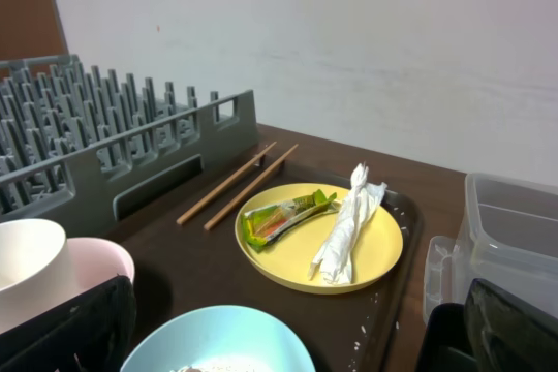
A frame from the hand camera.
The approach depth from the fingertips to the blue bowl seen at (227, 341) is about 0.099 metres.
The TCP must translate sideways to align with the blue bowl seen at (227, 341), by 0.049 metres left.
